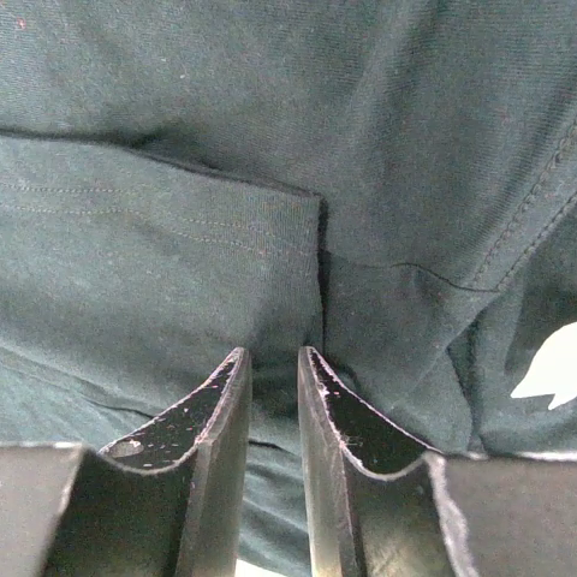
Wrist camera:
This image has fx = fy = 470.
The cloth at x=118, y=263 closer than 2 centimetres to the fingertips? No
